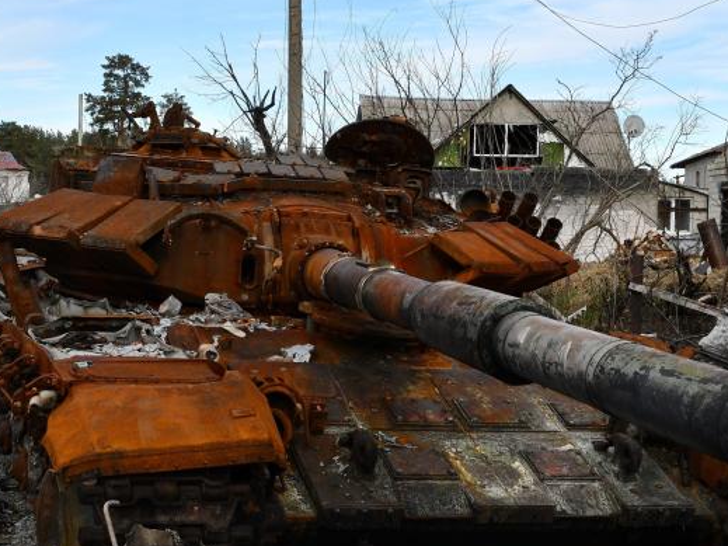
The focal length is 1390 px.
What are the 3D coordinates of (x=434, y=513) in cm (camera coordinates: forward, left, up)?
(535, -27, -92)

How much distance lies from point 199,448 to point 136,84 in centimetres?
4713

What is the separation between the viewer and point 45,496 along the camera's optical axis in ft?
18.4

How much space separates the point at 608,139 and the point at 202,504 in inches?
1091

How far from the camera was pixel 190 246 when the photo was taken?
684 cm

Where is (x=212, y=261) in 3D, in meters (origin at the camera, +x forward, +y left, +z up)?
(6.85, 0.75, 0.06)

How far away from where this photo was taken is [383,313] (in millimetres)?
5288

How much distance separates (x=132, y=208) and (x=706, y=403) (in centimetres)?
423

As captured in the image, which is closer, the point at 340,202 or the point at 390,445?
the point at 390,445

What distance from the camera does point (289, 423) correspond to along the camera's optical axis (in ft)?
17.3

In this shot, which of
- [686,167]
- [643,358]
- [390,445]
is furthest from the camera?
[686,167]

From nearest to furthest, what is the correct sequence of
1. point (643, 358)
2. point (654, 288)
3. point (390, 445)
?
point (643, 358) < point (390, 445) < point (654, 288)

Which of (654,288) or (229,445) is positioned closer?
(229,445)

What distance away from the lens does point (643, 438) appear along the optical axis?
610cm

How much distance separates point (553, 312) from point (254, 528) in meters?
1.33

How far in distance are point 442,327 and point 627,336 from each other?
1.95m

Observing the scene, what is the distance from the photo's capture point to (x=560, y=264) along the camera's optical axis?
7.30 m

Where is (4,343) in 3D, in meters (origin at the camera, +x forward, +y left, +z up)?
(6.89, 1.80, -0.35)

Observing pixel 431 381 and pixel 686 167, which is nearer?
pixel 431 381

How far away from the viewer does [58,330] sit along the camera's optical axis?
600 cm

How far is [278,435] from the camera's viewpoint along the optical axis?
4.88 meters

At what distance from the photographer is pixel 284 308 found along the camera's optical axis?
22.2ft

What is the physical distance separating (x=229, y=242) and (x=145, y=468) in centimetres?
232
